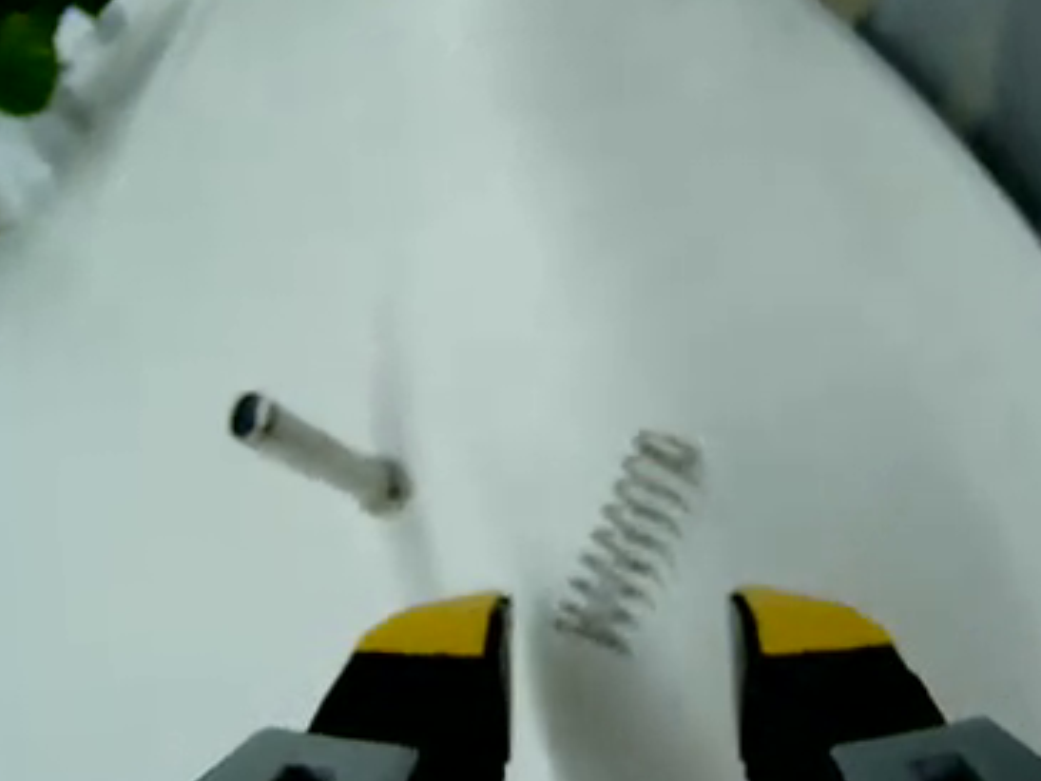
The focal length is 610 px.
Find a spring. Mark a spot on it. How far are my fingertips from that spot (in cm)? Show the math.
Where the fingertips would meet: pixel (629, 598), depth ≈ 11.6 cm
Spring: pixel (628, 554), depth ≈ 13.6 cm
Forward = object depth - fingertip depth = 13.6 - 11.6 = 2.0 cm
Right of the fingertips ≈ 0.0 cm
Down from the fingertips ≈ -0.2 cm
Total distance = sqrt(forward^2 + right^2 + down^2) = sqrt(2.0^2 + 0.0^2 + (-0.2)^2) = 2.0 cm
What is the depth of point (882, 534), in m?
0.125
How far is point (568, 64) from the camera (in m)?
0.232
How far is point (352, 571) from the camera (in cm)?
14.6
